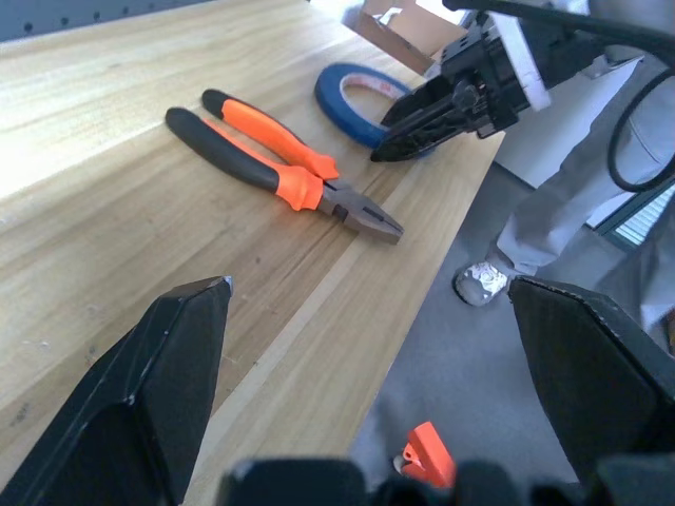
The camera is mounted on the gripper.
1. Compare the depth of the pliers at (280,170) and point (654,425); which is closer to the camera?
The nearer one is point (654,425).
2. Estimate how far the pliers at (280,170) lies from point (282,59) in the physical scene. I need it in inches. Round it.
Straight line: 7 in.
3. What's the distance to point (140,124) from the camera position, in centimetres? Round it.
It's 24 cm away.
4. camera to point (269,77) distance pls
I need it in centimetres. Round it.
It's about 33 cm away.
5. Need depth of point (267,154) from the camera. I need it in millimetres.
Looks like 270 mm.
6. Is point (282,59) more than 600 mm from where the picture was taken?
no
